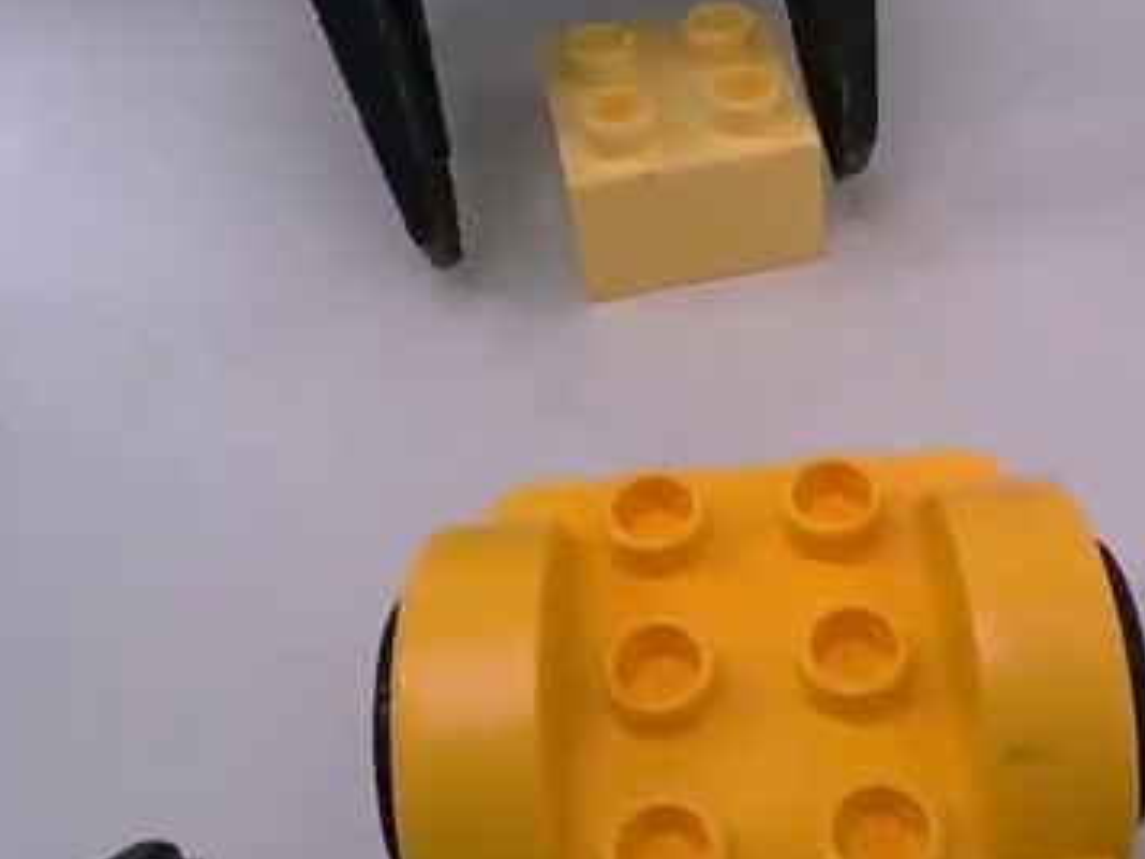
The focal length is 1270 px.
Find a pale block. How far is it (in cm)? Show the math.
Pixel: (686, 156)
Opposite edges: (561, 169), (807, 121)
Size in pixels = √((807 - 561)² + (169 - 121)²) = 251 px
Actual size ≈ 3.1 cm
Depth = focal length × actual size / size in pixels = 1270 × 3.1 / 251 = 15.7 cm
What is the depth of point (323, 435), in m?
0.154
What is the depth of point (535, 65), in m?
0.205
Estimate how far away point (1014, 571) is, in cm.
9.8
